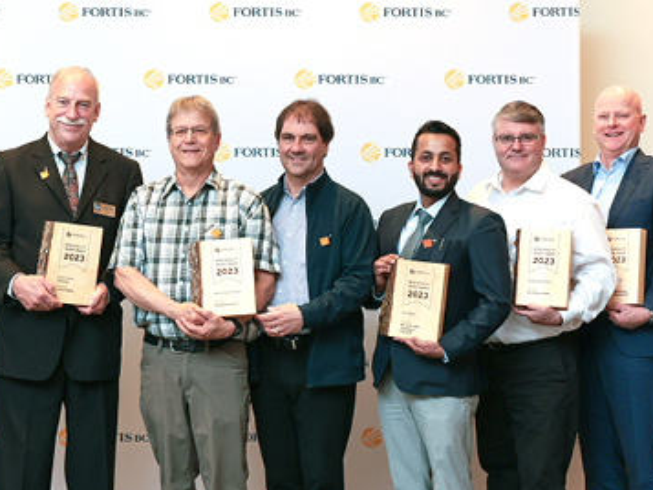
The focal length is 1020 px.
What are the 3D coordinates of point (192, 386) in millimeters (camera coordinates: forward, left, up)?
(3098, 411, -435)

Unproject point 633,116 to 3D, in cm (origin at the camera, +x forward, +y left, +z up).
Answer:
(357, -105, 44)

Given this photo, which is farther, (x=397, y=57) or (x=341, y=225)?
(x=397, y=57)

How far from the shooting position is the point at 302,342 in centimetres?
321

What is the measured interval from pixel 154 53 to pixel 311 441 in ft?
6.08

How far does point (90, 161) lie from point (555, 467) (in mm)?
1775

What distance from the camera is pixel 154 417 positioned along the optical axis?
10.3ft

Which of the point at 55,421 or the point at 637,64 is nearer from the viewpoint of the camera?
the point at 55,421

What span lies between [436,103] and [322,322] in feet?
4.95

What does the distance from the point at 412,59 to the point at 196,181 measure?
1.46 meters

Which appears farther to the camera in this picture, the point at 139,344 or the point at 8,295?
the point at 139,344

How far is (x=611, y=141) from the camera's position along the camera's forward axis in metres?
3.59

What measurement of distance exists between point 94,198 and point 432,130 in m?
1.08

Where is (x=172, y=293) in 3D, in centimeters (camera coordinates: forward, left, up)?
(309, 47, -15)

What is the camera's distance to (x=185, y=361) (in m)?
3.10

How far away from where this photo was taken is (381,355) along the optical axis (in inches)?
128

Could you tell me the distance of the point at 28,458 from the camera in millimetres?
3146

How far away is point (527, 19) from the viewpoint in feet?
14.0

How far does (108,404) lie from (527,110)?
1628mm

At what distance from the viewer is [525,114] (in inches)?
129

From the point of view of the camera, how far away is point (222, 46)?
4219mm
